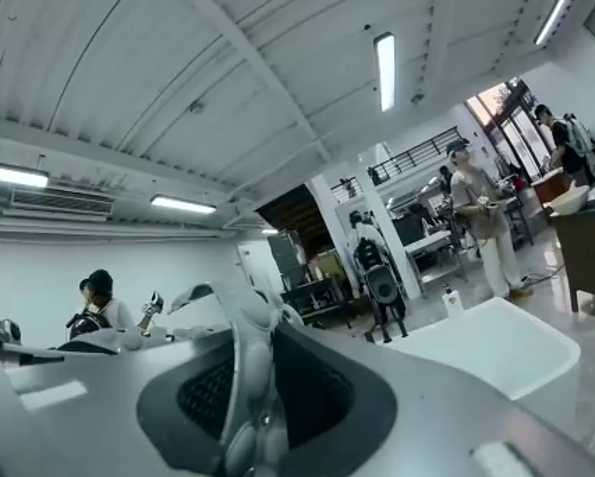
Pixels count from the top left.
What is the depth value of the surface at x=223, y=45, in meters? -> 1.151 m
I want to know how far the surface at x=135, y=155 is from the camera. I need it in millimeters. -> 1780 mm
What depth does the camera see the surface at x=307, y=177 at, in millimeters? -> 3610 mm
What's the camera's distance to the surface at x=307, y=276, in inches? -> 146.9 in
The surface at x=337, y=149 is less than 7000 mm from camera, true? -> yep
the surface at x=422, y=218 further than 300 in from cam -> nope
